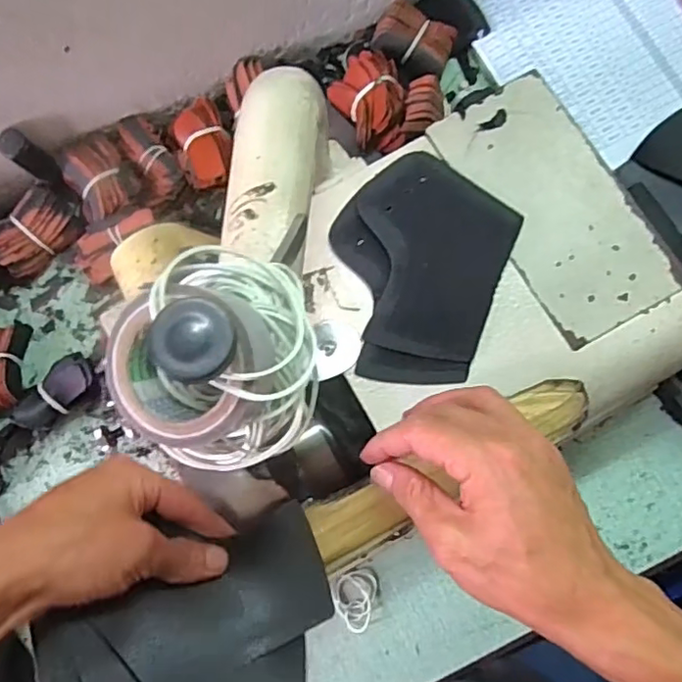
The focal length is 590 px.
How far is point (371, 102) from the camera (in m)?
0.50
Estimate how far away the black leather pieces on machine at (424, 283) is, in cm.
37.7
